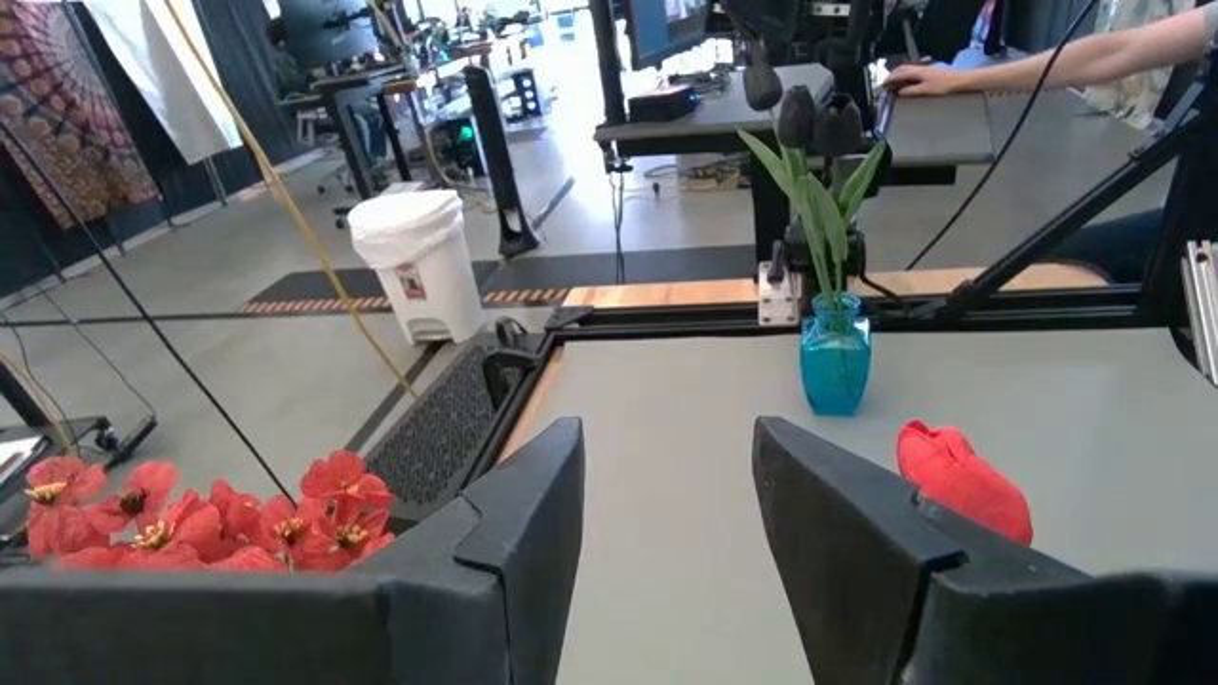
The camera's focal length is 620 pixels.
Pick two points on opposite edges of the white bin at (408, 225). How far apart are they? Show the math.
True span ≈ 61.7 cm
Edge pixels: (401, 194), (429, 339)
Span in the image = √((429 − 401)² + (339 − 194)²) = 148 px
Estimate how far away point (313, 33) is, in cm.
348.8
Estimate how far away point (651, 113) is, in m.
1.329
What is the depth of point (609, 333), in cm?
85.0
